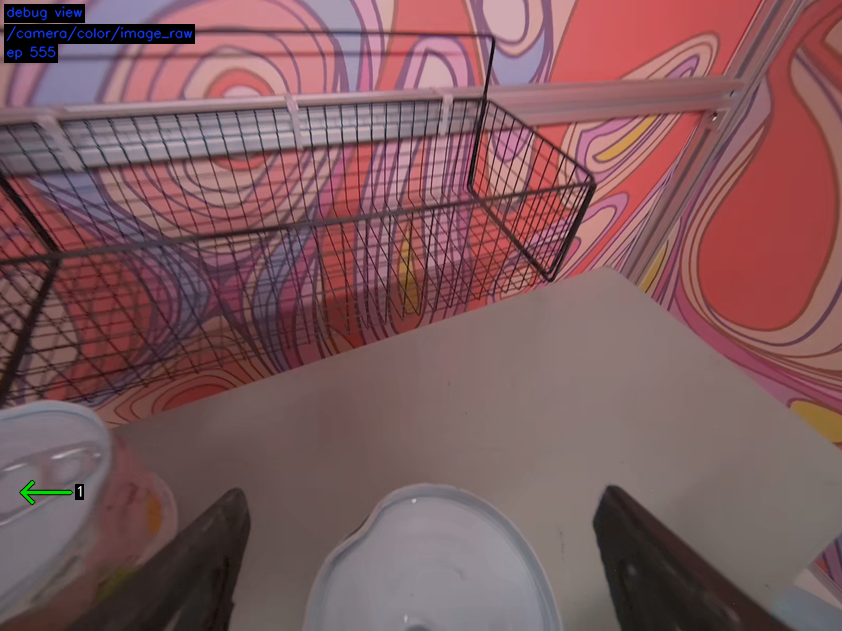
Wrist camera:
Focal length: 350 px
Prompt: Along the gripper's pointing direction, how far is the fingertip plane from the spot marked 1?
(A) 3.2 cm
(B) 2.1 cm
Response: B

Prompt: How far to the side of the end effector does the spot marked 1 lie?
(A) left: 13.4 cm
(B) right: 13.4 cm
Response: A

